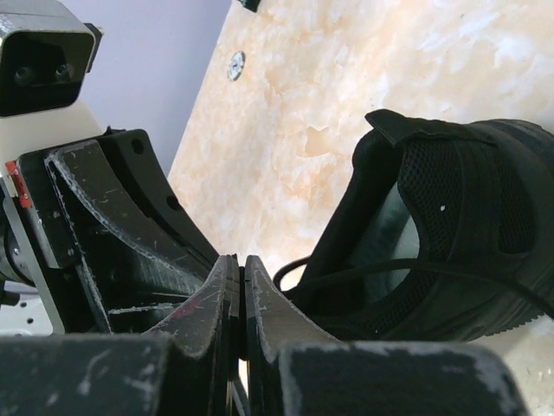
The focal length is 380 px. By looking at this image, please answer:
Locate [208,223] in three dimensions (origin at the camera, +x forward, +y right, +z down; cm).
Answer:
(50.3, -9.4, 2.1)

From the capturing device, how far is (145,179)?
17.3 centimetres

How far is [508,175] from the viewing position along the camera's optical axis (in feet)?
0.485

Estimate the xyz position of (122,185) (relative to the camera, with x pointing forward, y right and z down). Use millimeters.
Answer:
(170, -72, -11)

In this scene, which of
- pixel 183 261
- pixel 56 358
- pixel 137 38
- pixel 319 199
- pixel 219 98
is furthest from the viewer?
pixel 137 38

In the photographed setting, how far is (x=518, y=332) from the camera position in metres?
0.198

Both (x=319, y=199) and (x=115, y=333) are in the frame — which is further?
(x=319, y=199)

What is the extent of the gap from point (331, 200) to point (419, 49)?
0.423 ft

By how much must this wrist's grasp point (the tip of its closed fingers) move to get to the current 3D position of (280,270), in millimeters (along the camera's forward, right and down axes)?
(191, 16, 35)

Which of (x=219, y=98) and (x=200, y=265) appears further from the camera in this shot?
(x=219, y=98)

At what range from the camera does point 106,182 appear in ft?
0.515

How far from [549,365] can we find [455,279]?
3.42 inches

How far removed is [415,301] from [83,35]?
0.174 metres

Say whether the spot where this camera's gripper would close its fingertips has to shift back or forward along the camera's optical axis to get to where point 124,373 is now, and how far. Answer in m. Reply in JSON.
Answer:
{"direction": "back", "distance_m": 0.118}

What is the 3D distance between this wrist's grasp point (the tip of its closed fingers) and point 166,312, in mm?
50

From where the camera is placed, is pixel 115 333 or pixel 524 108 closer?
pixel 115 333

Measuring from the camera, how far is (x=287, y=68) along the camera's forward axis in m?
0.404

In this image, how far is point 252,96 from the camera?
18.02 inches

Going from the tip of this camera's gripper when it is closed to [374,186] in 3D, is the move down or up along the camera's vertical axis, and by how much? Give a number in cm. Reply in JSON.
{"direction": "up", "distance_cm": 3.1}

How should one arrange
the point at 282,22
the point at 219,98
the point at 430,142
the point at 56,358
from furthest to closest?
the point at 219,98 → the point at 282,22 → the point at 430,142 → the point at 56,358

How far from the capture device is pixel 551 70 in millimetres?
205

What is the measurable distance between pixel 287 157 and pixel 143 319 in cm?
24.2

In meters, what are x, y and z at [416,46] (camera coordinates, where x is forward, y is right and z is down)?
(0.275, 0.100, -0.116)

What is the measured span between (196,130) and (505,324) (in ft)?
1.643

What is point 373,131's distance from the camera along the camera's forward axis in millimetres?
146

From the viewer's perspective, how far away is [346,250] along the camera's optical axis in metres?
0.199

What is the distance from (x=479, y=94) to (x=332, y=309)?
0.160 metres
